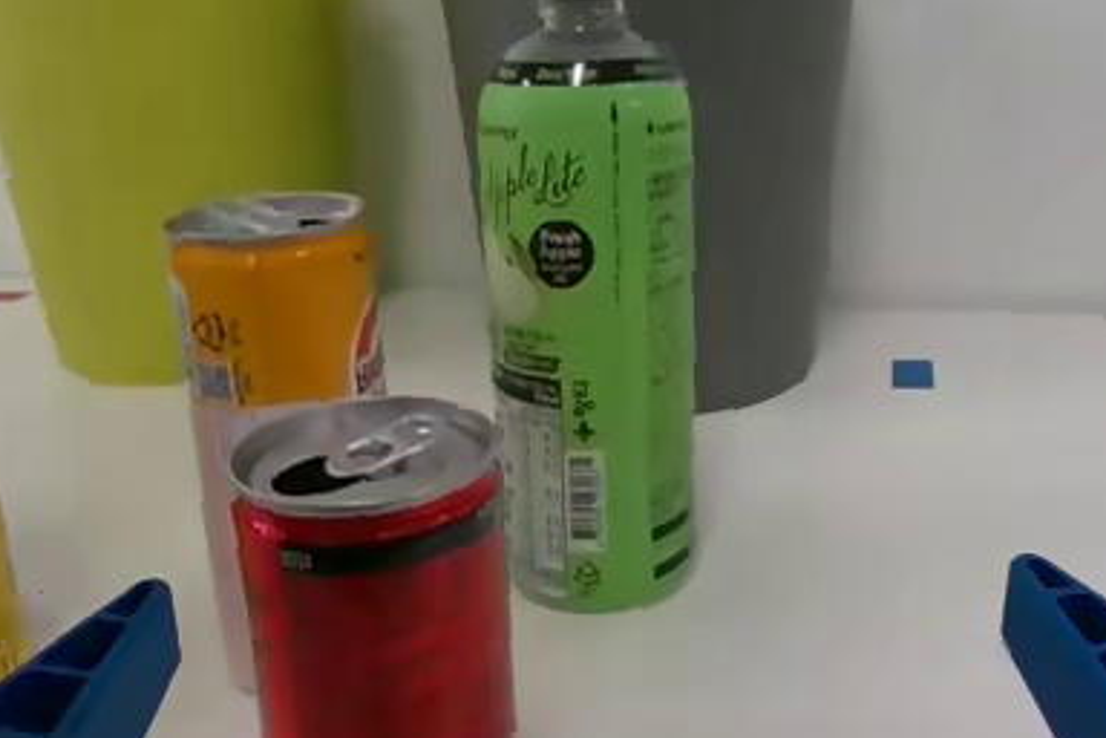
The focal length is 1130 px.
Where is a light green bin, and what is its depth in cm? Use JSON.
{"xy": [154, 113], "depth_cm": 51.1}
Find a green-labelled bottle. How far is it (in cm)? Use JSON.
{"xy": [586, 283], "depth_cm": 32.0}
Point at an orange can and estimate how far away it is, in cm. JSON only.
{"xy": [275, 347], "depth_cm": 28.3}
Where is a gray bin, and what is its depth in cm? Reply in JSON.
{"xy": [744, 102], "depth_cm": 46.1}
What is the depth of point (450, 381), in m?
0.550
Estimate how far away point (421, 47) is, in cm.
64.9
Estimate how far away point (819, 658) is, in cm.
32.6
